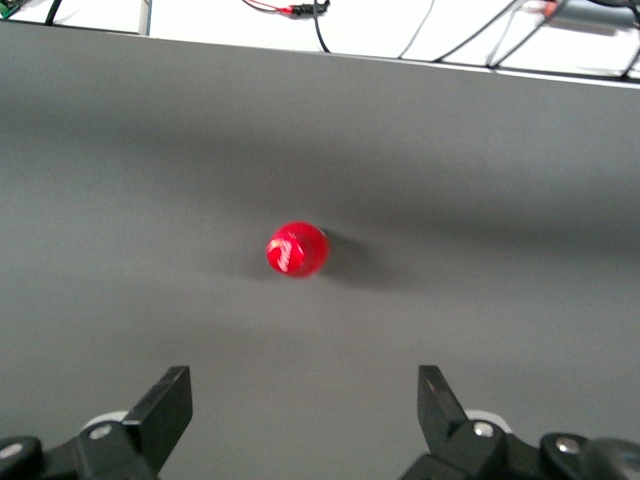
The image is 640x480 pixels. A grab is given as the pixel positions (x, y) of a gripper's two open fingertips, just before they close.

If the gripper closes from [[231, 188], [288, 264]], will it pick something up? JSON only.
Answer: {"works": false, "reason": "finger_hits_object"}

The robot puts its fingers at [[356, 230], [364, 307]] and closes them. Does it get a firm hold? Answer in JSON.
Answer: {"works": false, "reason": "misses"}

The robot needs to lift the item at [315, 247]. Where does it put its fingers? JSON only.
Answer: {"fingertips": [[292, 216], [296, 293]]}

